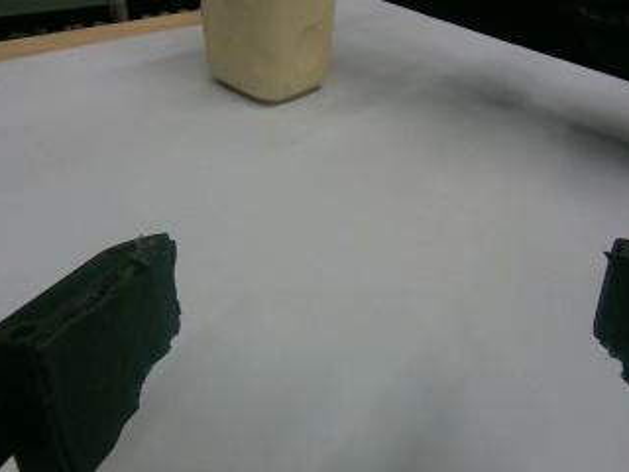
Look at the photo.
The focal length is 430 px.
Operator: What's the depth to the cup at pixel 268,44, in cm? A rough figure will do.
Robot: Roughly 31 cm from the viewpoint.
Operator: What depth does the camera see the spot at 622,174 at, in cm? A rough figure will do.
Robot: It's about 32 cm away.
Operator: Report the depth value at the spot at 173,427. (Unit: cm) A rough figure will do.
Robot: It's about 15 cm away.
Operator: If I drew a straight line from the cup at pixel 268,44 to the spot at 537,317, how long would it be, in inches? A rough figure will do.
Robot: Somewhere around 10 in.
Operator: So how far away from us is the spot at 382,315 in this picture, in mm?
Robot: Depth: 198 mm.
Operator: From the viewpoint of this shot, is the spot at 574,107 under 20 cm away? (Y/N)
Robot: N
